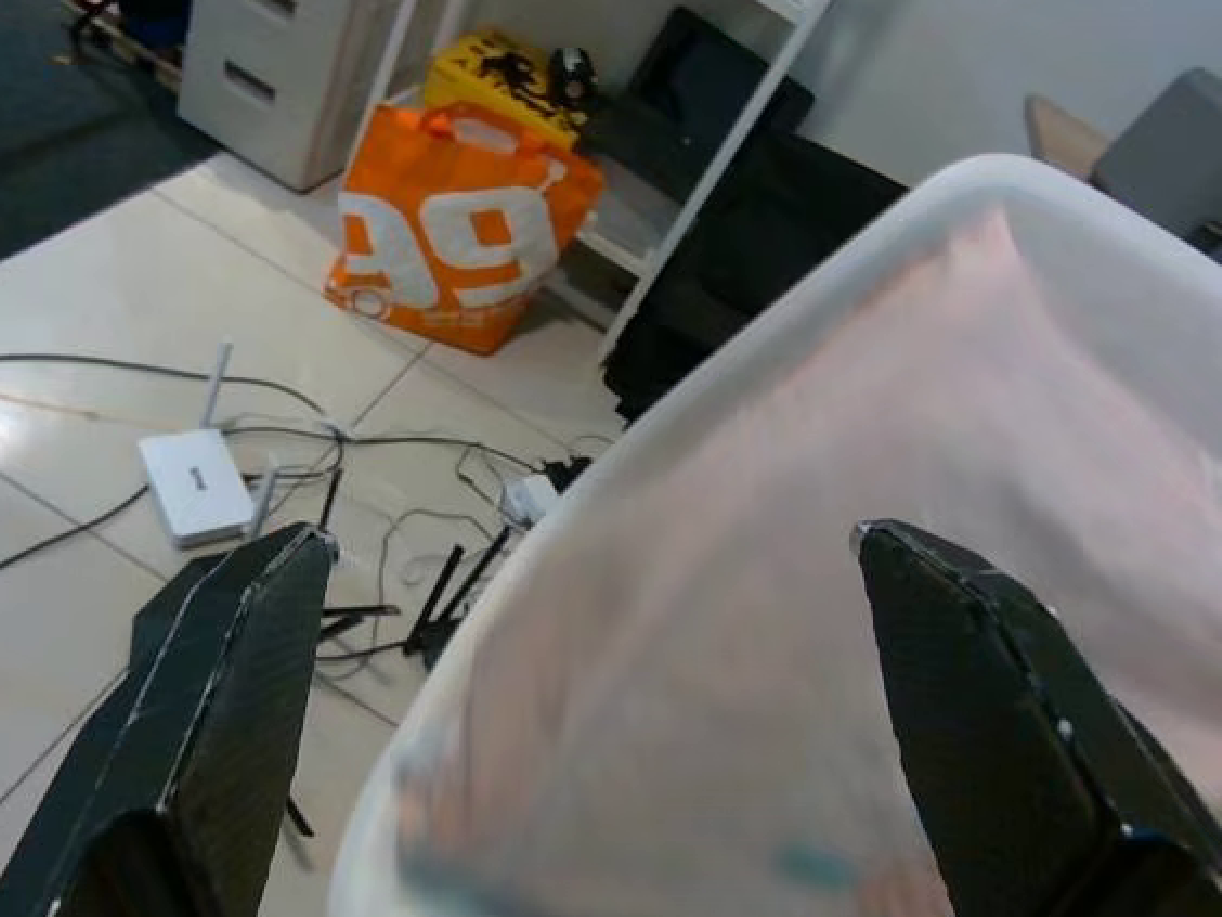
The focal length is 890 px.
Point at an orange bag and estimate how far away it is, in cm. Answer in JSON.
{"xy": [464, 209], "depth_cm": 127.3}
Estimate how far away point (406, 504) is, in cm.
119.0
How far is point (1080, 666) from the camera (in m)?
0.078
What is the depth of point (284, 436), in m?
1.179
